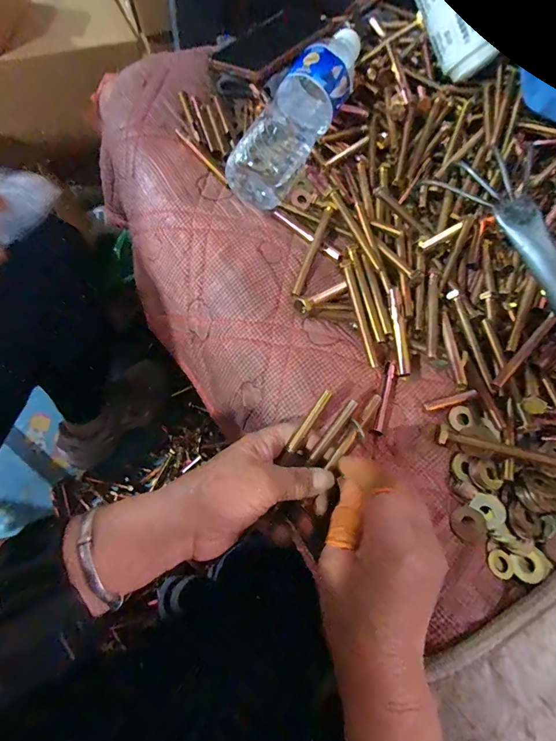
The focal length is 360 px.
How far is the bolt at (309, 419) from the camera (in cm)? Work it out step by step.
Edges: (331, 391), (288, 453)
Physical size ~ 5.7 cm
Apparent size = sqrt((331 - 288)**2 + (453 - 391)**2) = 75 px
Depth = focal length * physical size / apparent size = 360 * 5.7 / 75 = 27.4 cm
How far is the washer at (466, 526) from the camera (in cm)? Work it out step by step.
Edges: (466, 505), (466, 543)
Physical size ~ 2.9 cm
Apparent size = 543 - 505 = 38 px
Depth = focal length * physical size / apparent size = 360 * 2.9 / 38 = 27.5 cm
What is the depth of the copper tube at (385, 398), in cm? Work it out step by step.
Edges: (393, 361), (377, 435)
Physical size ~ 6.5 cm
Apparent size = sqrt((393 - 377)**2 + (435 - 361)**2) = 76 px
Depth = focal length * physical size / apparent size = 360 * 6.5 / 76 = 30.8 cm
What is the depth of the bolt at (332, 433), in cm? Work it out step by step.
Edges: (355, 400), (309, 463)
Physical size ~ 6.0 cm
Apparent size = sqrt((355 - 309)**2 + (463 - 400)**2) = 78 px
Depth = focal length * physical size / apparent size = 360 * 6.0 / 78 = 27.7 cm
